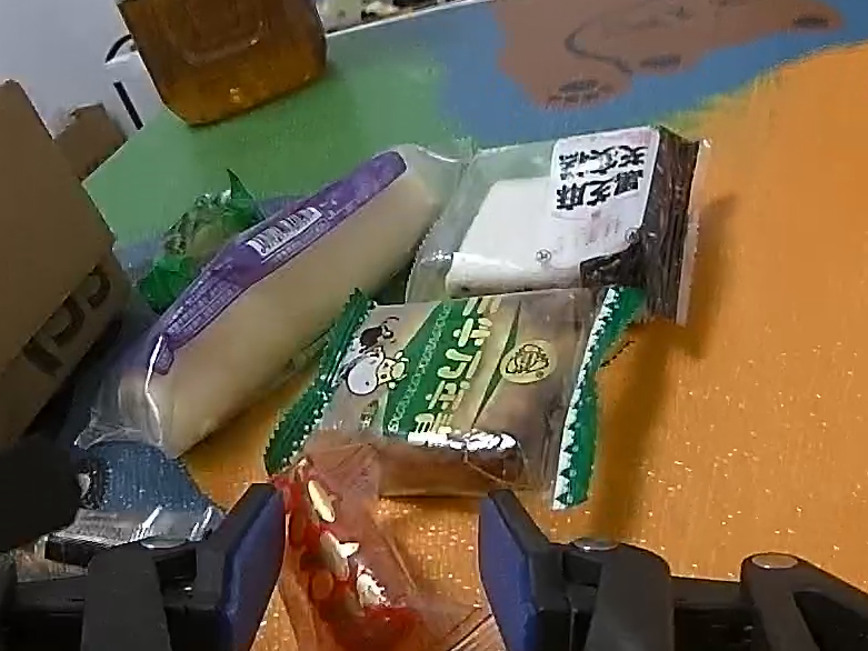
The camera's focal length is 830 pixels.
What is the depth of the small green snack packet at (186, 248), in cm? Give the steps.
Physical span ~ 4.8 cm
Endpoints: (140, 292), (247, 192)
Span in the image = sqrt((247 - 140)**2 + (292 - 192)**2) = 146 px
Distance = focal length * physical span / span in the image = 830 * 4.8 / 146 = 27.3 cm
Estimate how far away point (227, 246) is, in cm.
24.0
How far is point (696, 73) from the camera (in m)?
0.307
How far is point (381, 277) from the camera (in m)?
0.246
